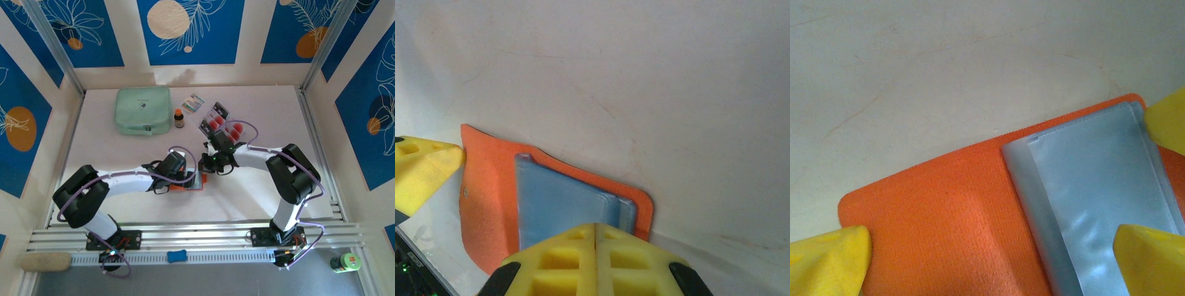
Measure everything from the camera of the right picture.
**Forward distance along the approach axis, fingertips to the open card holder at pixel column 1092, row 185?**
2.0cm

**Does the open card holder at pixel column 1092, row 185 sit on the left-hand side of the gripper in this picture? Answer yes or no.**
No

